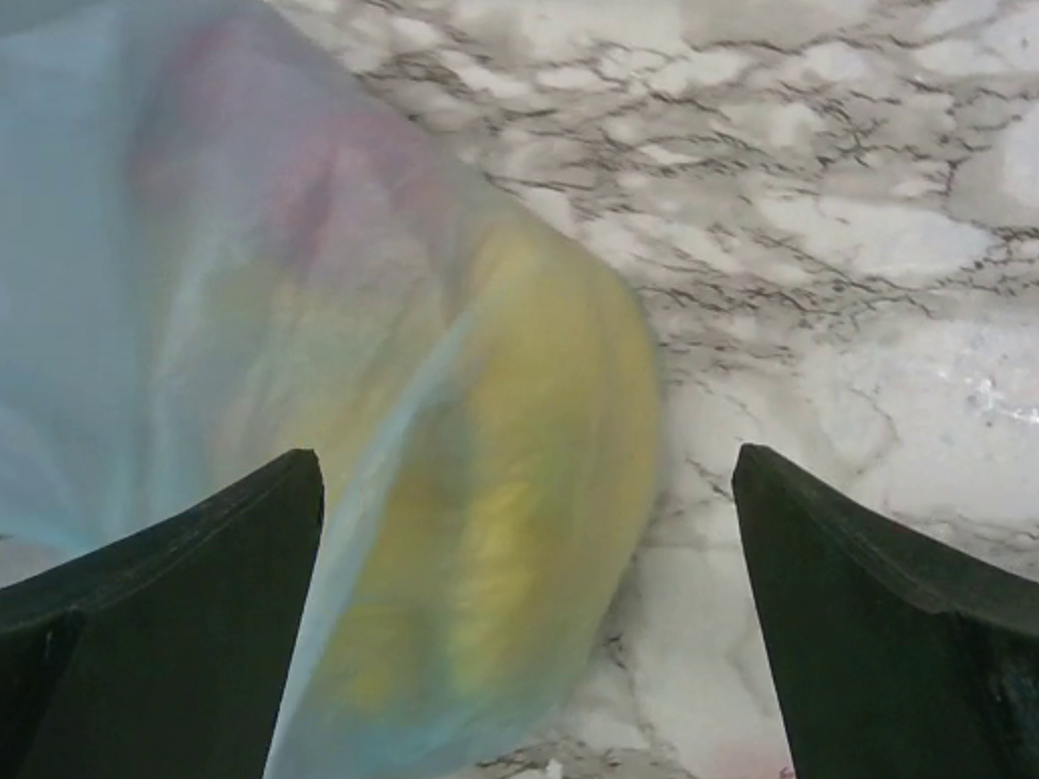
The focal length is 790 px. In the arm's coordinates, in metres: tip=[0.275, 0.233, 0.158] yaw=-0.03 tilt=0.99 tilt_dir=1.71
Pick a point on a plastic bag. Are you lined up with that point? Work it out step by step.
Plastic bag: pixel (198, 264)
Where the gripper would land if lowered straight down: (627, 453)
Offset right in the picture ≈ -0.104 m
Offset up in the picture ≈ 0.052 m
Picture right, in the arm's axes = (cos(yaw), sin(yaw)) = (cos(-0.03), sin(-0.03)) = (1.000, -0.030)
Picture up, in the arm's axes = (-sin(yaw), cos(yaw)) = (0.030, 1.000)
Move = offset right * picture right + offset up * picture up = -0.104 * (1.000, -0.030) + 0.052 * (0.030, 1.000) = (-0.102, 0.055) m
Target = tip + move = (0.275, 0.233) + (-0.102, 0.055) = (0.173, 0.288) m
Length of the move = sqrt((-0.102)^2 + 0.055^2) = 0.116 m
Lined up (within 0.02 m)? 0.116 >= 0.02, so no
